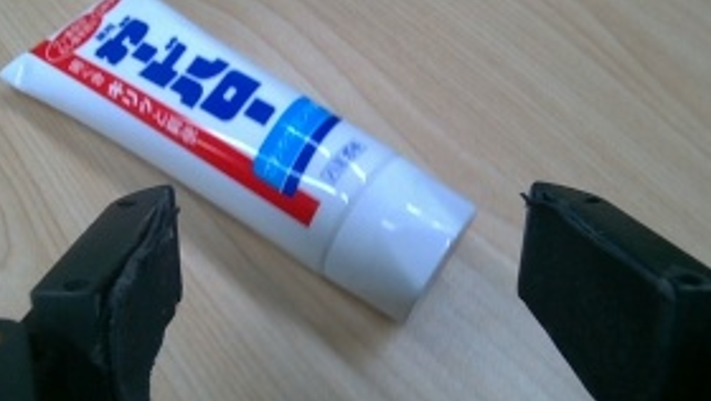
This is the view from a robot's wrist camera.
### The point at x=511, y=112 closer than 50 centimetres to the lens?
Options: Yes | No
Yes

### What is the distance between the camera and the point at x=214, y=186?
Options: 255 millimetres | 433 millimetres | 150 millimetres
150 millimetres

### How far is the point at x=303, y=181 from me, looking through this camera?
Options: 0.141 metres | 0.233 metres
0.141 metres

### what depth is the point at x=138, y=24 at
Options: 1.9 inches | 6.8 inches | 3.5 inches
6.8 inches

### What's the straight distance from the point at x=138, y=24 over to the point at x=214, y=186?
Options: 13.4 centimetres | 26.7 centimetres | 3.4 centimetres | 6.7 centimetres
6.7 centimetres

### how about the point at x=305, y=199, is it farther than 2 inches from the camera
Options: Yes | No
Yes

